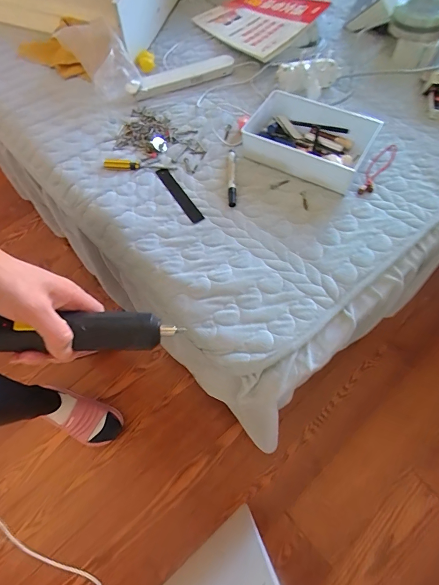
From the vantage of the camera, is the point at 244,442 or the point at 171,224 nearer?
the point at 171,224

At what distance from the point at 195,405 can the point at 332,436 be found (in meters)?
0.36

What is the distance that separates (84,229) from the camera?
2.222 feet

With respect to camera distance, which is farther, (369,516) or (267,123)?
(369,516)

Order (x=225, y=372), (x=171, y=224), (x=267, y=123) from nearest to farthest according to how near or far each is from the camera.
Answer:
(x=225, y=372)
(x=171, y=224)
(x=267, y=123)

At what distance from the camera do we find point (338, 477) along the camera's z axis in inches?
34.01

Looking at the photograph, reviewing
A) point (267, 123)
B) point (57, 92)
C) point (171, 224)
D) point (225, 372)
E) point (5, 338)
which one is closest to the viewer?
point (5, 338)

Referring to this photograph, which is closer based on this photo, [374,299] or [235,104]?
[374,299]

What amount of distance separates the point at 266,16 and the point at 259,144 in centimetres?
45.6

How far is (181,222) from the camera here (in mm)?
628

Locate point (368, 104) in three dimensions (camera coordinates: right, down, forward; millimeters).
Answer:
(312, -394, 745)

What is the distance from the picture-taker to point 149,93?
792 millimetres

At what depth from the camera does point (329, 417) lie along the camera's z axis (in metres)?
0.92

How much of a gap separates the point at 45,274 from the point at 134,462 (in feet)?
2.43

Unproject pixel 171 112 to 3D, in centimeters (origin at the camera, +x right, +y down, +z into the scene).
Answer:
(-10.6, -39.2, 77.6)

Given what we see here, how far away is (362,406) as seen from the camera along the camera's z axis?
0.94m

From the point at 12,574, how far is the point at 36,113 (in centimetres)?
103.6

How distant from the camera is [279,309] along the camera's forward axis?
0.54 metres

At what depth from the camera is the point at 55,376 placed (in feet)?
3.11

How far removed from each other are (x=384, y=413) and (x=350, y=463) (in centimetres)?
15.9

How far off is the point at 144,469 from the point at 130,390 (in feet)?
0.65

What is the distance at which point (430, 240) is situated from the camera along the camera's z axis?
0.61 meters

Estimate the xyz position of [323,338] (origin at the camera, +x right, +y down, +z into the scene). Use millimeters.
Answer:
(155, 69, 531)
